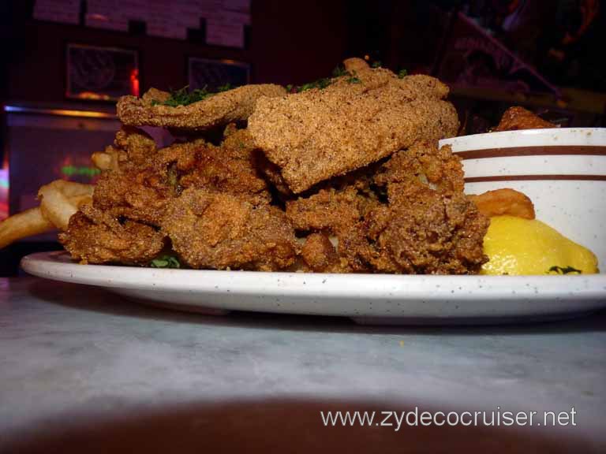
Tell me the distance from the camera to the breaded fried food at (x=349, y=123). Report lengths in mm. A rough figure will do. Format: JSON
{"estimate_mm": 430}
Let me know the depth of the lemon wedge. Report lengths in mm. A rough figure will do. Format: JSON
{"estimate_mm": 396}
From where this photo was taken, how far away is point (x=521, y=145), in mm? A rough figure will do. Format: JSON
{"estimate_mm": 453}
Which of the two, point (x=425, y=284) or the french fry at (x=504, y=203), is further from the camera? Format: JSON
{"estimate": "french fry at (x=504, y=203)"}
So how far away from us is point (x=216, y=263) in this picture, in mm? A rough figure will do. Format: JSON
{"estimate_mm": 399}
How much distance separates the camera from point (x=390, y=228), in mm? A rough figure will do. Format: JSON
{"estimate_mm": 389}
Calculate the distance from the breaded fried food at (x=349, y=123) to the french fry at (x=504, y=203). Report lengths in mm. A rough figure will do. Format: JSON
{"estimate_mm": 98}
